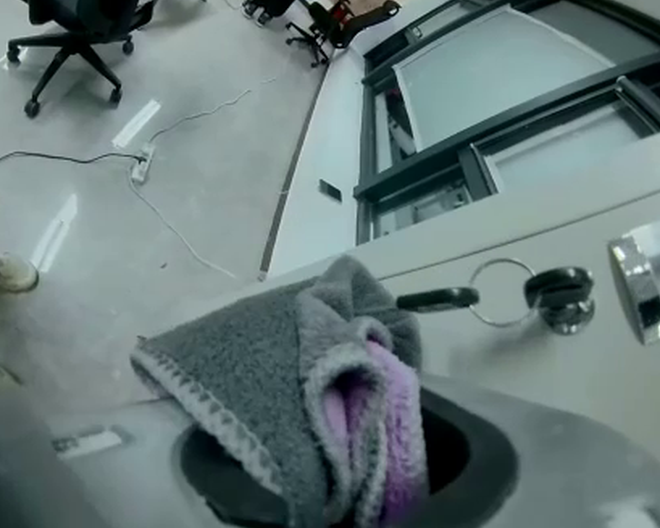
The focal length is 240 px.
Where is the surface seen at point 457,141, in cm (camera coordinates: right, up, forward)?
(59.7, 57.8, 97.0)

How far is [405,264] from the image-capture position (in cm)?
13.3

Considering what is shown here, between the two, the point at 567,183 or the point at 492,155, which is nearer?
the point at 567,183

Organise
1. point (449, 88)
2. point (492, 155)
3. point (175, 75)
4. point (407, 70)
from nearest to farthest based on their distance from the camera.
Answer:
point (492, 155) → point (175, 75) → point (449, 88) → point (407, 70)

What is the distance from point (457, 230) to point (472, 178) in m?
1.03

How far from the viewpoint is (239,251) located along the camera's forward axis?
1159 millimetres

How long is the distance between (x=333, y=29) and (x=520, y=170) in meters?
2.71

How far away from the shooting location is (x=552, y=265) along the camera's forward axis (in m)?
0.08

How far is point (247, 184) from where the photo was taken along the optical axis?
1.30 m

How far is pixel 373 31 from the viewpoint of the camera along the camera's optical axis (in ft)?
7.45

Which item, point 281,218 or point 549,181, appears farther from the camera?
point 281,218

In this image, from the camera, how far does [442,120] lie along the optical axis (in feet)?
4.12

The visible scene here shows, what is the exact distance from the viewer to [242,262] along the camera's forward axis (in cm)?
115.6

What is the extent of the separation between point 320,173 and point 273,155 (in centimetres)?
41.2

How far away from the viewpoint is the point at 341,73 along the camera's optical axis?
201.9cm

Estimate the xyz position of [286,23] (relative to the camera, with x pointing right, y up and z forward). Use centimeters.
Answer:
(-61.0, 288.4, 216.2)

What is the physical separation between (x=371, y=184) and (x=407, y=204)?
23.7cm

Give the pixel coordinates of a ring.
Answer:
(473, 294)

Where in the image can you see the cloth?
[321,427]
